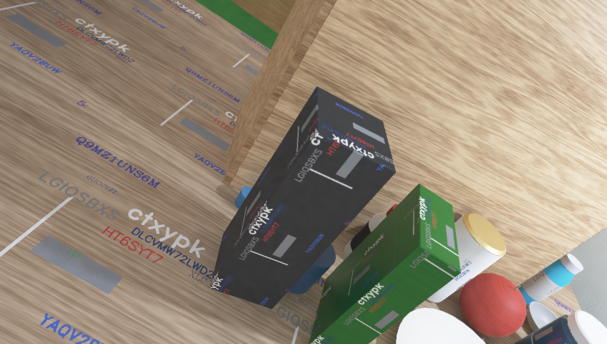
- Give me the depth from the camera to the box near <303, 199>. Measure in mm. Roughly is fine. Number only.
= 312
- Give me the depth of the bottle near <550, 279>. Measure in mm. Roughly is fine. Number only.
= 638
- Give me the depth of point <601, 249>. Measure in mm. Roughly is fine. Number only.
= 911
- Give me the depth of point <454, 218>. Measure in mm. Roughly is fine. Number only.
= 544
